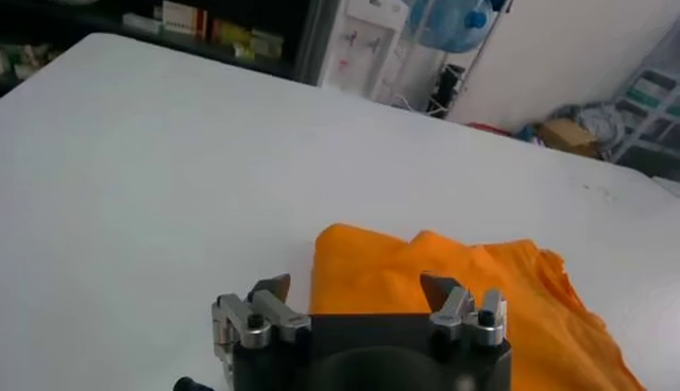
Prompt: Identify whichever of the shirt at pixel (483, 268) and point (491, 339) lies farther from the camera.
Response: The shirt at pixel (483, 268)

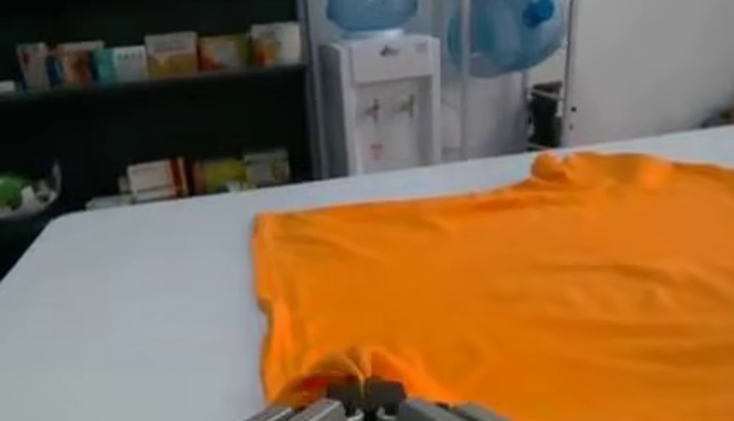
Prompt: Identify whichever of point (482, 64) and the fabric at pixel (555, 295) lies farther from the camera.
Response: Point (482, 64)

